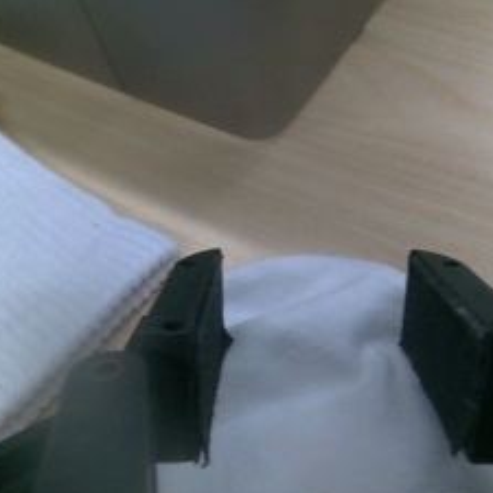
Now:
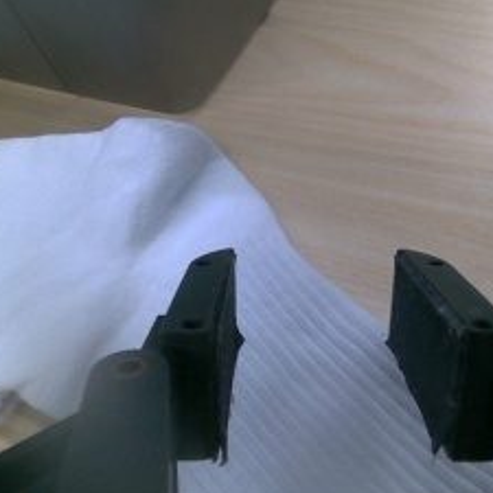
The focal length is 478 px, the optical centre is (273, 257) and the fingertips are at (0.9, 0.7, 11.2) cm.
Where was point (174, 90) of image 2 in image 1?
[256, 112]
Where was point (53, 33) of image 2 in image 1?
[120, 27]
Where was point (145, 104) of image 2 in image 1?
[215, 121]
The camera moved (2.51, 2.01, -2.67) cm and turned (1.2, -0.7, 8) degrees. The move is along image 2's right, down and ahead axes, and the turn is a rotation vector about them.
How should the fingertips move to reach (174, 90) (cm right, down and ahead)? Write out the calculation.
In image 1: (256, 112)
Lens distortion: small
Without the rotation = (256, 112) rotated by (-1.2, 0.7, -8) degrees = (243, 126)
Disparity in x = 243 - 174 = 69 px
Pixels from centre = 243 - 273 = -30 px
Depth = (focal length · move right - pixels from centre · move ahead) / disparity = (478 · 2.51 - (-30) · (-2.67)) / 69 = (1199.78 - 80.1) / 69 = 1119.68 / 69 = 16.2 cm
Right of the camera = (x - centre x) · depth / focal length = (174 - 273) · 16.2 / 478 = -3.4 cm
Down from the camera = (y - centre y) · depth / focal length = (90 - 257) · 16.2 / 478 = -5.7 cm
From the fingertips = (right, down, depth) - fingertips = (-3.4, -5.7, 16.2) - (0.9, 0.7, 11.2) = (-4.3, -6.4, 5.0) cm
Would the fingertips close on that exact spot? no
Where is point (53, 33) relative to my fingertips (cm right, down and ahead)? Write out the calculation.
In image 1: (120, 27)
Lens distortion: small
Without the rotation = (120, 27) rotated by (-1.2, 0.7, -8) degrees = (98, 63)
Disparity in x = 98 - 53 = 45 px
Pixels from centre = 98 - 273 = -175 px
Depth = (focal length · move right - pixels from centre · move ahead) / disparity = (478 · 2.51 - (-175) · (-2.67)) / 45 = (1199.78 - 467.25) / 45 = 732.53 / 45 = 16.3 cm
Right of the camera = (x - centre x) · depth / focal length = (53 - 273) · 16.3 / 478 = -7.5 cm
Down from the camera = (y - centre y) · depth / focal length = (33 - 257) · 16.3 / 478 = -7.6 cm
From the fingertips = (right, down, depth) - fingertips = (-7.5, -7.6, 16.3) - (0.9, 0.7, 11.2) = (-8.4, -8.3, 5.1) cm
Would the fingertips close on that exact spot? no
